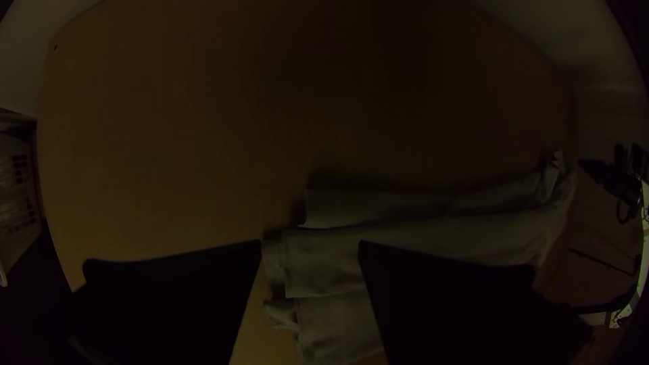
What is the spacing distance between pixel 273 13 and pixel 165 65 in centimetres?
10.2

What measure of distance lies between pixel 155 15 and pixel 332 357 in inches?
16.00

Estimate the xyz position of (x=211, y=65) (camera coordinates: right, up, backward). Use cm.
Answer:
(-7.9, 9.7, -15.8)

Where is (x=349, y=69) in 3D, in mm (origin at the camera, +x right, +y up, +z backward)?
(33, 97, -177)

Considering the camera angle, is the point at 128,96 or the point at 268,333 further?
the point at 268,333

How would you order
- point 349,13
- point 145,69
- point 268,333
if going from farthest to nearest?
point 268,333 > point 349,13 > point 145,69

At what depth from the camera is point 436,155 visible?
0.667 ft

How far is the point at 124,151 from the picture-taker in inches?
6.02

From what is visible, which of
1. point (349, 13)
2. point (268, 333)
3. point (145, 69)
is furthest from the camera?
point (268, 333)

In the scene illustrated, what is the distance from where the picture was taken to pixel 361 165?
0.190 m

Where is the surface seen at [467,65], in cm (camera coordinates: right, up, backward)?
(18.3, 14.0, -19.9)

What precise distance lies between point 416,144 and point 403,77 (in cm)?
6.4

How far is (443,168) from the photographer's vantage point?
0.207m

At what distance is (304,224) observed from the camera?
18.5 centimetres

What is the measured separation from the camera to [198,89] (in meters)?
0.159

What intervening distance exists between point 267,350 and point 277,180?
0.608 ft

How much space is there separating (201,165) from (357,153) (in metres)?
0.126

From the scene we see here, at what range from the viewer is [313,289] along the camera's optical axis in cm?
18.5

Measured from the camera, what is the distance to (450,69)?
195mm

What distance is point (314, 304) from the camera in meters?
0.193

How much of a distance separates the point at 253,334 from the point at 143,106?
23.9cm
